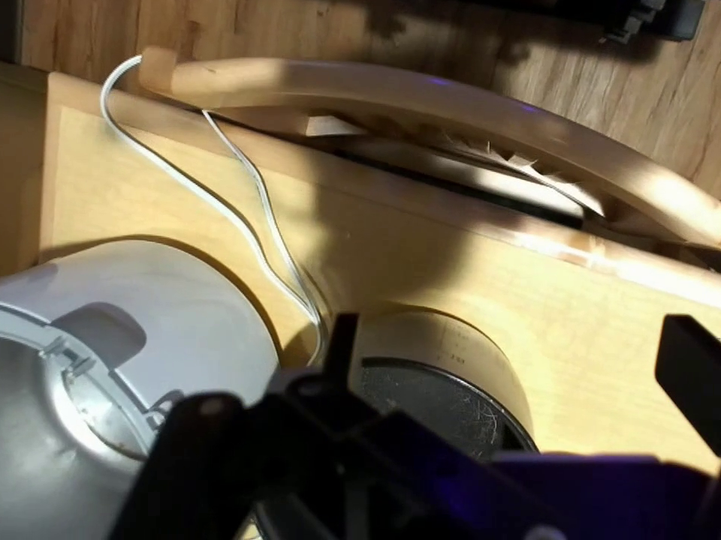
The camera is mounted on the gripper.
Input: What's the range from the camera to point (200, 136)?
A) 51.4 cm B) 18.8 cm C) 31.1 cm
Output: A
Input: is point (201, 28) further away than 200 cm from cam
A) Yes B) No
Output: B
Input: Quick sanity check: point (677, 424) more than 30 cm out from the camera?
A) Yes B) No
Output: A
Input: how far behind point (184, 333), depth-wise, is point (70, 496)?
A) 9.1 cm B) 44.0 cm C) 20.1 cm D) 4.2 cm
Output: A
Input: Report the depth value at point (127, 250).
A) 34.3 cm B) 23.9 cm C) 49.3 cm
Output: C
Input: distance camera point (133, 103)
A) 104.9 cm B) 52.3 cm
Output: B
